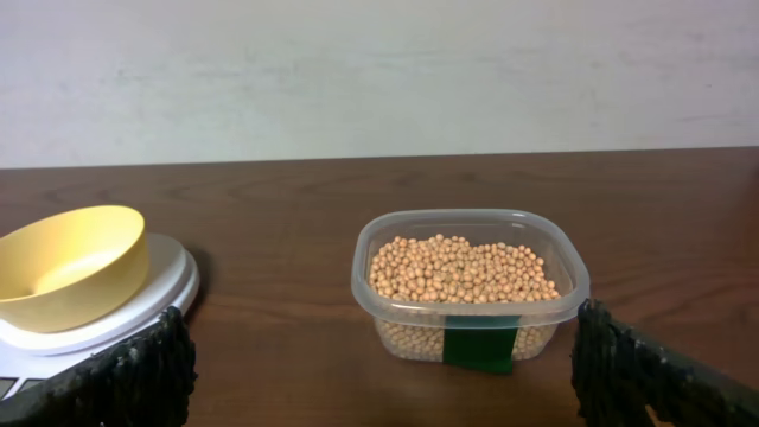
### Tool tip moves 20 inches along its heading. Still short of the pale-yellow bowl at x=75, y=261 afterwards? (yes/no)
no

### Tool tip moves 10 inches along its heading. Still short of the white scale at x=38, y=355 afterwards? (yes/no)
no

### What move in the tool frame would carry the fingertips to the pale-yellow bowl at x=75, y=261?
The hand-frame displacement from the fingertips to the pale-yellow bowl at x=75, y=261 is 10.4 inches left, 4.2 inches down and 8.4 inches forward.

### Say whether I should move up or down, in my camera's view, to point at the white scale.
For the jaws to point directly at the white scale, the camera frame direction is down.

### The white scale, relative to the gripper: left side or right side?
The side of the gripper that the white scale is on is the left.

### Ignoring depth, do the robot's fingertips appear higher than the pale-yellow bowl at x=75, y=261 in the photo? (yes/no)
No.

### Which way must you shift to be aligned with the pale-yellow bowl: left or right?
Measured against the claw, the pale-yellow bowl lies left.

